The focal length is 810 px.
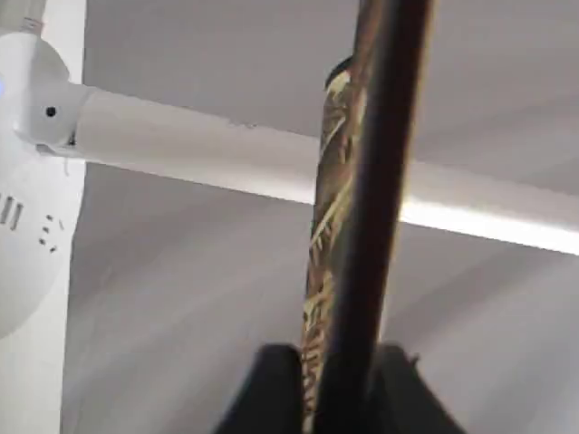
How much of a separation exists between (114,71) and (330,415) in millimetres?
1063

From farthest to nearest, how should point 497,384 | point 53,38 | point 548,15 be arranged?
1. point 497,384
2. point 548,15
3. point 53,38

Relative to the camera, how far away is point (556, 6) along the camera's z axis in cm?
107.7

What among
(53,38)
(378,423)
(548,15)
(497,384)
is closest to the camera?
(378,423)

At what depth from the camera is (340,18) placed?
109.6 cm

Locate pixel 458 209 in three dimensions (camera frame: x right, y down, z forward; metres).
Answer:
(0.072, -0.003, 0.345)

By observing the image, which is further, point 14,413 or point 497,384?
point 497,384

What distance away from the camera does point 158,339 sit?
1301mm

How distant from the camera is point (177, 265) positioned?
1.244 meters

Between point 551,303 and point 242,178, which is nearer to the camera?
point 242,178

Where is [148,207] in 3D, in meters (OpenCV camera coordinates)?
(-0.207, -0.015, 1.201)

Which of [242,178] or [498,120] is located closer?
[242,178]

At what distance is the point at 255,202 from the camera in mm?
1200

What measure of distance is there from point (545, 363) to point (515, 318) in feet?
0.298

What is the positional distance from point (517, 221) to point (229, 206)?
880 millimetres

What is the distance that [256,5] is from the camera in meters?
1.092

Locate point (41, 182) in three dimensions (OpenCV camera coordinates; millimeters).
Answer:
(-120, -17, 401)

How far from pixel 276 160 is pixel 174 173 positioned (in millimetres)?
49

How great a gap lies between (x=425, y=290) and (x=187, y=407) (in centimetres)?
43.9

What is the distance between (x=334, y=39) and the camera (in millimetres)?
1104

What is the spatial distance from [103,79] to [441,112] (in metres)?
0.466

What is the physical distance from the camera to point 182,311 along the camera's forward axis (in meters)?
1.279

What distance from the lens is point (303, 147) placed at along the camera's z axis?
360mm
